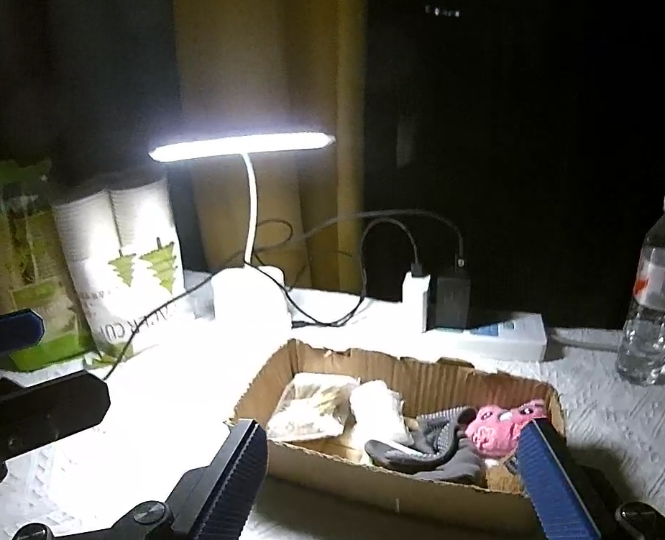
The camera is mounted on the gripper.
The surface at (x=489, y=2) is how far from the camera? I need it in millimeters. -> around 613 millimeters
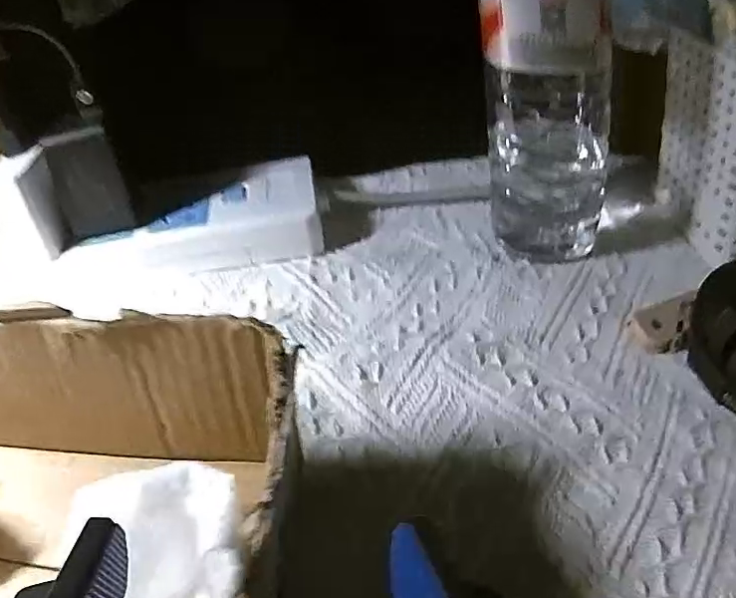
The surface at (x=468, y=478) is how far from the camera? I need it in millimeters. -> around 217 millimeters
